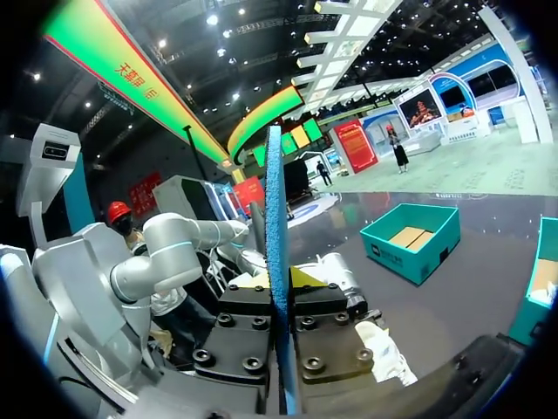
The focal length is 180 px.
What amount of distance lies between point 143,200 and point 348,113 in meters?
10.252

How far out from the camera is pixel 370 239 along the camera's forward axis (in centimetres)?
71.7

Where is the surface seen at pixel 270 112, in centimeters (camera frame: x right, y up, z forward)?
(-51.5, 371.0, 710.9)

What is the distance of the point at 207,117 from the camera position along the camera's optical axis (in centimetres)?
682.3

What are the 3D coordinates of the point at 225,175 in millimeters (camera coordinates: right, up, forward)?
(-2755, 1240, 8493)

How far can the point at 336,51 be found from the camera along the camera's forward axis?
5170 millimetres

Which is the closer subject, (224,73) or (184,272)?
(184,272)

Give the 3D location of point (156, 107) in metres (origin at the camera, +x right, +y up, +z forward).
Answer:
(-4.201, 3.091, 4.502)

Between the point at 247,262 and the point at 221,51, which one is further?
the point at 221,51

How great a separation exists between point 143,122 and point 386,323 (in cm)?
809.1

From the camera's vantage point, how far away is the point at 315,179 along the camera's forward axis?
26.871ft

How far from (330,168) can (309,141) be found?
1571mm

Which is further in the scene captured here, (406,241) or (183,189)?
(183,189)

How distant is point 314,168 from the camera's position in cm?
825.3

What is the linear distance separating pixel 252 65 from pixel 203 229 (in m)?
6.900

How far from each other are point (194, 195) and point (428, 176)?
642.2cm

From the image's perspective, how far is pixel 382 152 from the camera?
7009 millimetres

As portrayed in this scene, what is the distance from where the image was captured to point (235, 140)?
25.383 ft

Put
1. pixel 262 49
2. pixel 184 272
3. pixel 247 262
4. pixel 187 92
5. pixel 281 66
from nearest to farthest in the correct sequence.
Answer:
pixel 184 272
pixel 247 262
pixel 262 49
pixel 187 92
pixel 281 66

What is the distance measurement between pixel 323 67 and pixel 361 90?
3033mm

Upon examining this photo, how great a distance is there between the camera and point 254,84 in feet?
20.467

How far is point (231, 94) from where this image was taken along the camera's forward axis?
20.699 ft

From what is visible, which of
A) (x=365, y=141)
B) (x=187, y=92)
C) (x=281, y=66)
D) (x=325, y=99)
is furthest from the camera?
(x=325, y=99)
